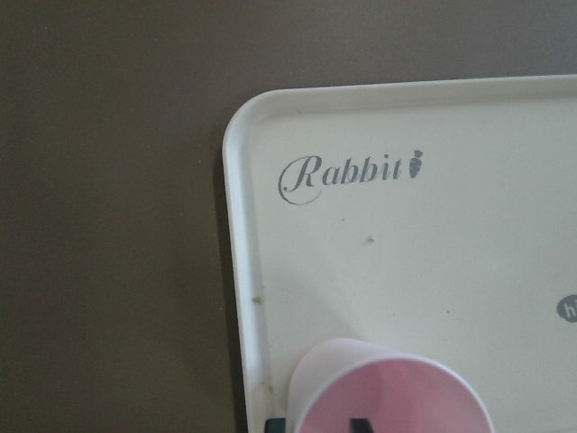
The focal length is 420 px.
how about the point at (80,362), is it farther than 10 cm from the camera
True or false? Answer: True.
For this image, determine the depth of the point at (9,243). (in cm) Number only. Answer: 21.6
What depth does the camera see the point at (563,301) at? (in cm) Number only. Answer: 25.2
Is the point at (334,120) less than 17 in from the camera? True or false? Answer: True.
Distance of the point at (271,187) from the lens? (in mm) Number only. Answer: 236
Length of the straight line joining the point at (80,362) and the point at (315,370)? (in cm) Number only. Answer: 12.1
